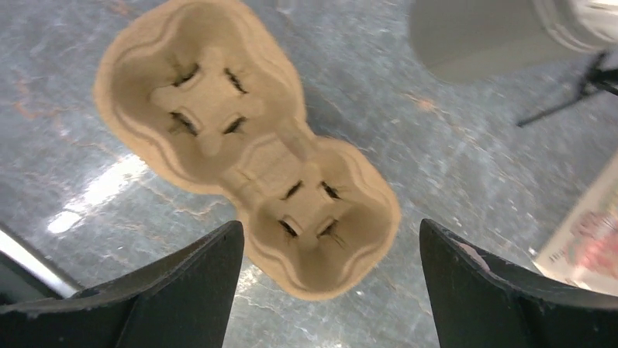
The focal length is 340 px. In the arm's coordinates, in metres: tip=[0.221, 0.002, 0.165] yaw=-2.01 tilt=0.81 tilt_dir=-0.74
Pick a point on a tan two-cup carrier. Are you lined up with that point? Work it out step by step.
Tan two-cup carrier: pixel (246, 147)
Where the gripper would land if lowered vertically: (284, 194)
Offset right in the picture: about -0.030 m
Offset up in the picture: about 0.036 m
Picture right, in the arm's axes = (cos(yaw), sin(yaw)) = (cos(-2.01), sin(-2.01)) = (-0.425, -0.905)
Picture up, in the arm's axes = (-sin(yaw), cos(yaw)) = (0.905, -0.425)
Move = offset right * picture right + offset up * picture up = -0.030 * (-0.425, -0.905) + 0.036 * (0.905, -0.425) = (0.045, 0.012) m
Target = tip + move = (0.221, 0.002) + (0.045, 0.012) = (0.266, 0.014) m
Length of the move = sqrt(0.045^2 + 0.012^2) = 0.047 m
Lined up (within 0.02 m)? 0.047 >= 0.02, so no
